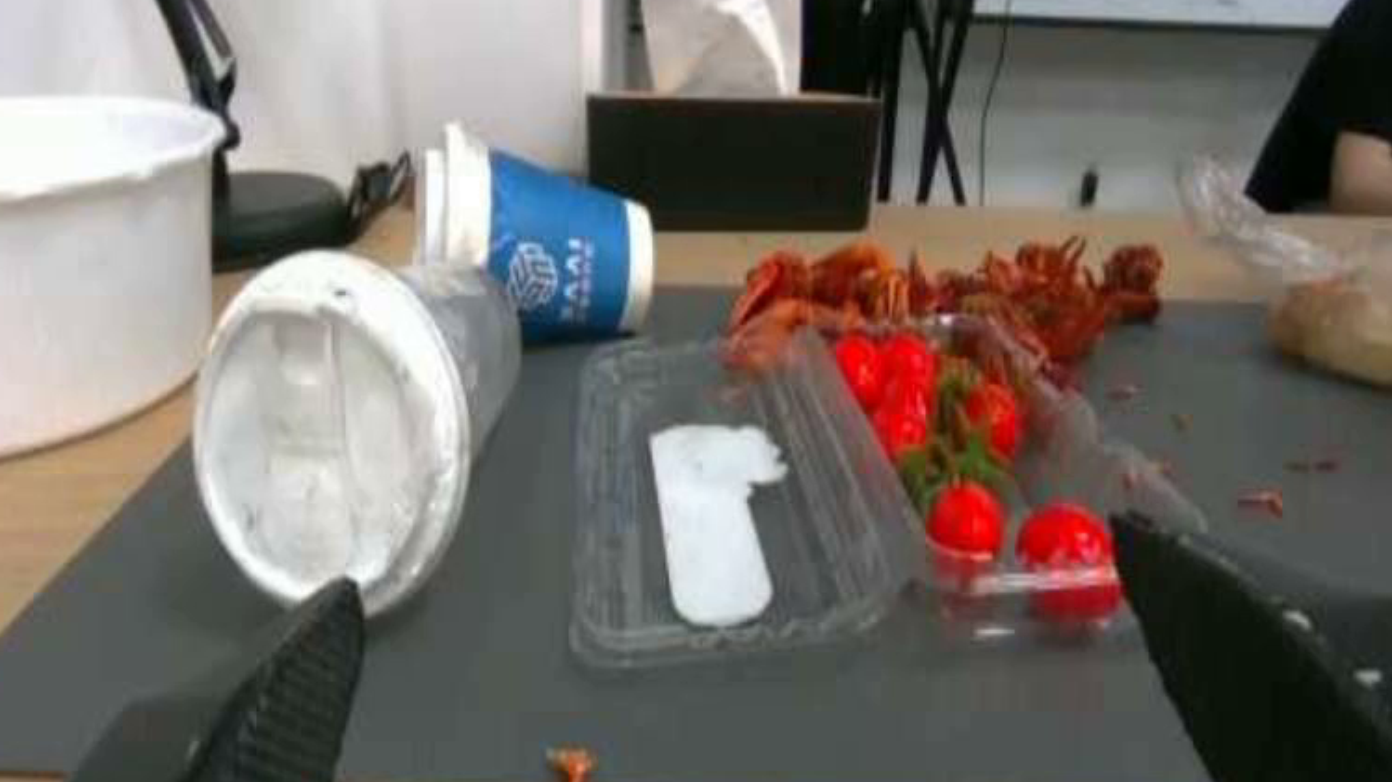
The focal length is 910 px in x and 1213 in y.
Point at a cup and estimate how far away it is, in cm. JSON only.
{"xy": [357, 379], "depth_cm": 27.6}
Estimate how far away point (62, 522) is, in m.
0.353
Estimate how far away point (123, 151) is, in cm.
51.8
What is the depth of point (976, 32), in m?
2.512
